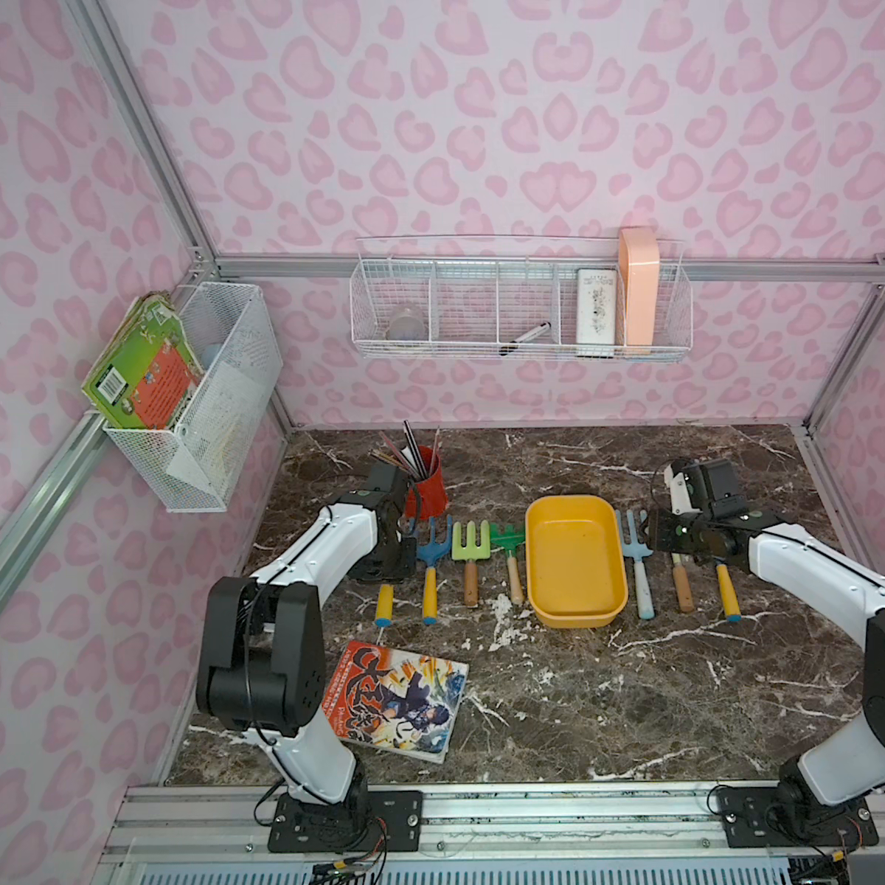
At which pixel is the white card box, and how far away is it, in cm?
(596, 290), 93.5 cm
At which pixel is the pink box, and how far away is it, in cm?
(639, 248), 83.5 cm
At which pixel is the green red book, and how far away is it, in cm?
(146, 373), 73.4 cm
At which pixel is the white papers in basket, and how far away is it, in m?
(208, 454), 0.837 m
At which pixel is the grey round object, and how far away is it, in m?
(405, 326), 0.990 m
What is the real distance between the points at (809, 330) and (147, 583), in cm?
124.9
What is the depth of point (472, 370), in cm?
116.9
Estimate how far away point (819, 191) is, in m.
0.900
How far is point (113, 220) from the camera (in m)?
0.761
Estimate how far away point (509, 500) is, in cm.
110.3
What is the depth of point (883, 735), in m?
0.487
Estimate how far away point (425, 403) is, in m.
1.234
